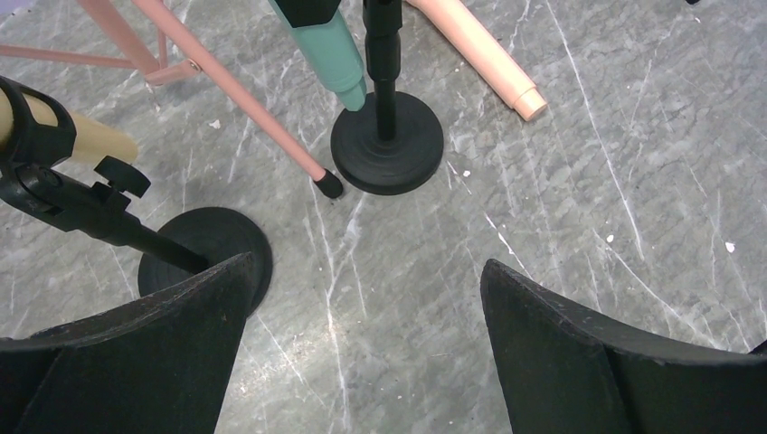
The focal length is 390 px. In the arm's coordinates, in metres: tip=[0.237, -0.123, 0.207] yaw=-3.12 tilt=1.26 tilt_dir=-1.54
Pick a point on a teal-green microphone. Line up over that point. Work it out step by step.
Teal-green microphone: pixel (312, 20)
Spot straight below the gripper: (378, 323)
Error right in the image ≈ -0.032 m
Error up in the image ≈ 0.132 m
Image right, in the arm's axes = (cos(yaw), sin(yaw)) = (cos(-3.12), sin(-3.12)) = (-1.000, -0.022)
Image up, in the arm's axes = (-sin(yaw), cos(yaw)) = (0.022, -1.000)
Move = error right × image right + error up × image up = -0.032 × (-1.000, -0.022) + 0.132 × (0.022, -1.000) = (0.035, -0.131) m
Goal = tip + move = (0.237, -0.123) + (0.035, -0.131) = (0.272, -0.254) m
Length of the move = √(0.035² + (-0.131)²) = 0.136 m
Lined up already (within 0.02 m)? 0.136 ≥ 0.02, so no
